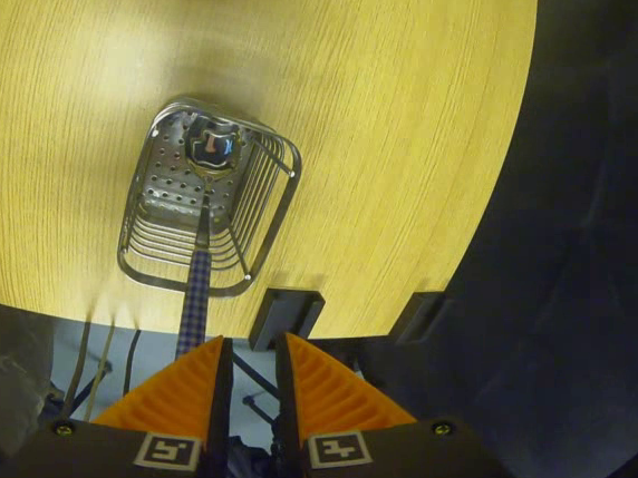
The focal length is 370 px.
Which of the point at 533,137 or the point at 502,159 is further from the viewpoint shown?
the point at 533,137

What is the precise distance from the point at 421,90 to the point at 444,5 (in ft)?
0.321

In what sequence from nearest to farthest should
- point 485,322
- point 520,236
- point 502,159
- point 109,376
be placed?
point 502,159 < point 520,236 < point 485,322 < point 109,376

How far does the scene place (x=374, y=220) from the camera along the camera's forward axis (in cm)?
33.3

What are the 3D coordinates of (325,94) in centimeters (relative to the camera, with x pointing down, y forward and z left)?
(-12.4, 25.6, -0.7)

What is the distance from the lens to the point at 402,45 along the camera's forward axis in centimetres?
25.3

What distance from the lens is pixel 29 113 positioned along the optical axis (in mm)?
182

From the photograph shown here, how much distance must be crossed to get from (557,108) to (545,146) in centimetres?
8.4

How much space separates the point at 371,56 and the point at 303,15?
6.6 centimetres

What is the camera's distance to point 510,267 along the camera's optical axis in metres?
0.683

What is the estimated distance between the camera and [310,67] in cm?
24.1

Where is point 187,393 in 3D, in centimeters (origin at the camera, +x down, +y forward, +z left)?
(5.7, 9.9, 3.8)

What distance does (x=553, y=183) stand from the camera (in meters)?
0.570

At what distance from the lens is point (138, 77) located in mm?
202

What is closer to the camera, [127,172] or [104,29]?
[104,29]

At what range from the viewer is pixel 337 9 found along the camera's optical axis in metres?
0.222

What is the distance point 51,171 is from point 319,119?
0.687 ft
